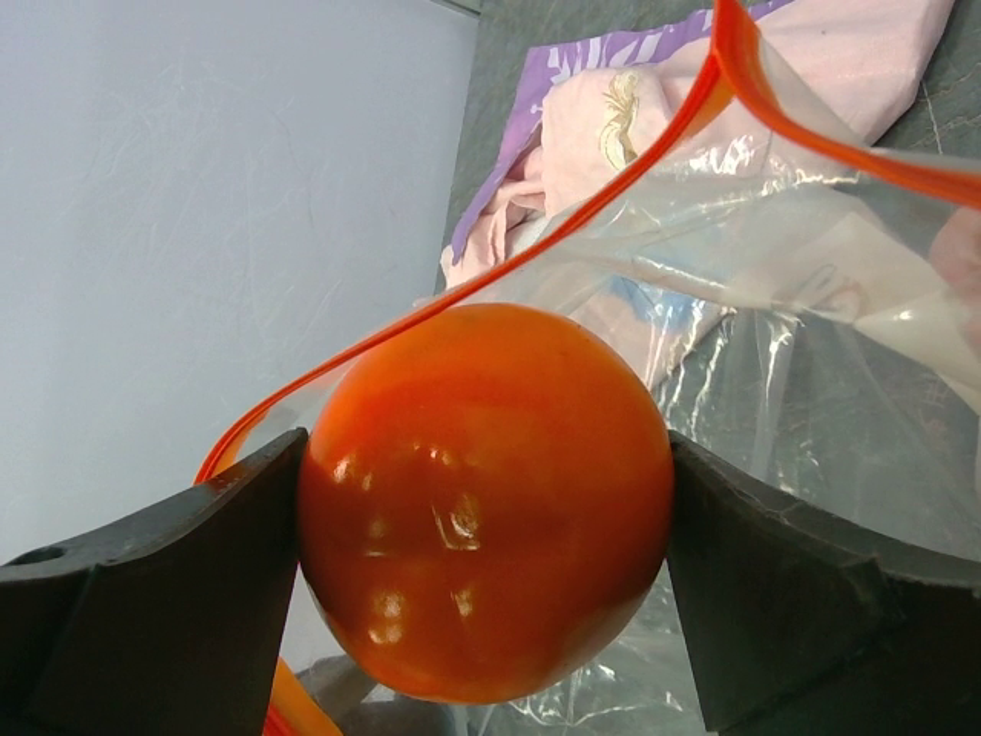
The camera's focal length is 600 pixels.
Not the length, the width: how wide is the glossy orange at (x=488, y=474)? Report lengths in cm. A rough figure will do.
Roughly 7 cm.
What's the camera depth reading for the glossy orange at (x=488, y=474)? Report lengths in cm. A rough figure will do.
Roughly 10 cm.
